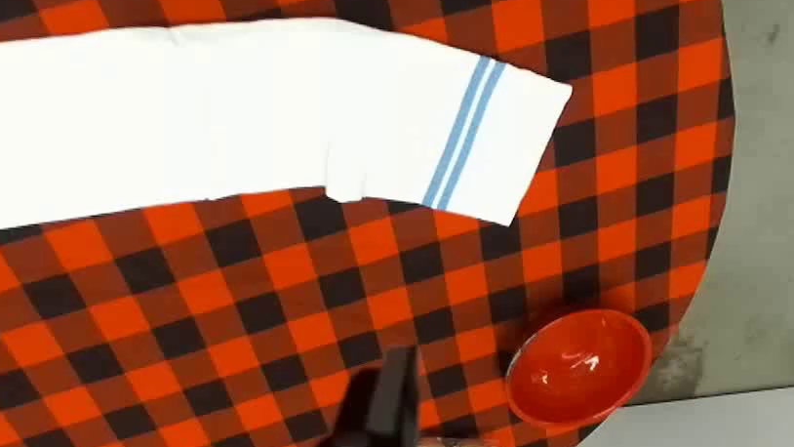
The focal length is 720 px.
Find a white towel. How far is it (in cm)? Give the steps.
Pixel: (44, 130)
Edge pixels: (206, 26), (212, 198)
Size in pixels = √((212 - 206)² + (198 - 26)²) = 172 px
True size ≈ 13.7 cm
Distance = focal length × true size / size in pixels = 720 × 13.7 / 172 = 57.3 cm
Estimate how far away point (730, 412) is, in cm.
201.9
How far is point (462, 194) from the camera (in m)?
0.66
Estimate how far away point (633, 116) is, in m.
0.66
